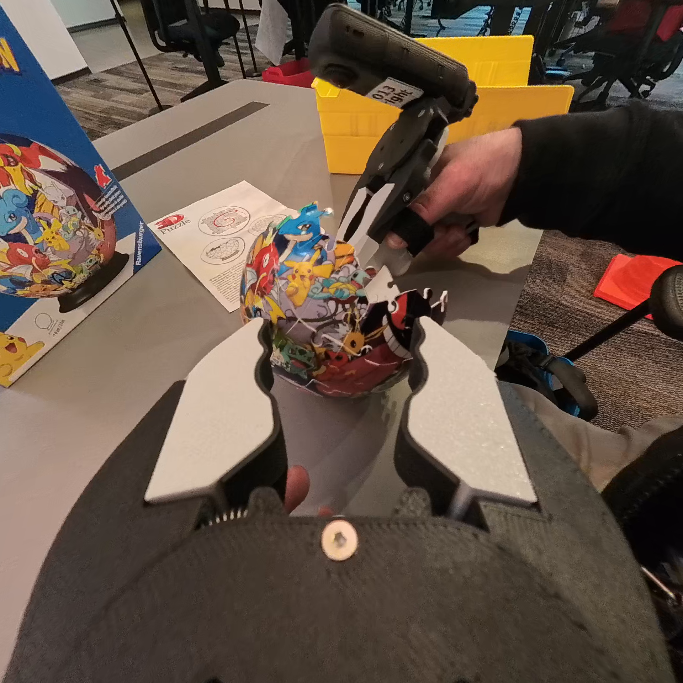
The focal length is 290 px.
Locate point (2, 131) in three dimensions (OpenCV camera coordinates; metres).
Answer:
(-0.235, -0.145, 0.198)

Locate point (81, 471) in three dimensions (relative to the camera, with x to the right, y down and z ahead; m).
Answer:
(-0.181, 0.091, 0.200)

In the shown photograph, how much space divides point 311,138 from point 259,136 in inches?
3.80

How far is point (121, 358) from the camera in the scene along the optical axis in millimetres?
252

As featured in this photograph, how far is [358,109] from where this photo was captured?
1.121ft

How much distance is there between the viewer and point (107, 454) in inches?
8.09

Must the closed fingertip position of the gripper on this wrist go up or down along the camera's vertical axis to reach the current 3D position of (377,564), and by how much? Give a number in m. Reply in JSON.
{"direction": "down", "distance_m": 0.046}

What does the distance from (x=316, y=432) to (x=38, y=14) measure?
17.287ft

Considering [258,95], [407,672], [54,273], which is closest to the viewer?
[407,672]

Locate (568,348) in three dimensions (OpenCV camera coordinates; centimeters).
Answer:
(81.9, 2.5, 103.5)

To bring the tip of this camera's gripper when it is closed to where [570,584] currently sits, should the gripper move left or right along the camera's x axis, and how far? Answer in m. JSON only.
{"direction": "right", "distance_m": 0.037}

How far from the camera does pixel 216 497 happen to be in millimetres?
61

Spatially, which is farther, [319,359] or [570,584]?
[319,359]

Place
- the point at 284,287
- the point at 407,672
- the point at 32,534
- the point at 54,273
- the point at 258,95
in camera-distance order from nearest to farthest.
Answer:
the point at 407,672, the point at 284,287, the point at 32,534, the point at 54,273, the point at 258,95

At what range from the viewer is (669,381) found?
3.120 ft

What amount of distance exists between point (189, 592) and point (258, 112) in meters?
0.742

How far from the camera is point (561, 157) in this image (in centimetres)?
20.6

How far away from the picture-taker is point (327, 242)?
0.130 meters

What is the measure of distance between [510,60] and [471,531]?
0.628 meters

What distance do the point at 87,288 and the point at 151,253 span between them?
0.077 meters

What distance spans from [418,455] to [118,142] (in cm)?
73.3

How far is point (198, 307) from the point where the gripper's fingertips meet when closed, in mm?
200

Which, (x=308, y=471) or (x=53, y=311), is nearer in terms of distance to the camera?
(x=308, y=471)

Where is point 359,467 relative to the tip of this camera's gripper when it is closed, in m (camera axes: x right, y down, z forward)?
(0.012, 0.096, 0.050)

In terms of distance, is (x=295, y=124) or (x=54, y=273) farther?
(x=295, y=124)

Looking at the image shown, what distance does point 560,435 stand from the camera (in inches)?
9.59

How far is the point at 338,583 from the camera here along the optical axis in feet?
0.145
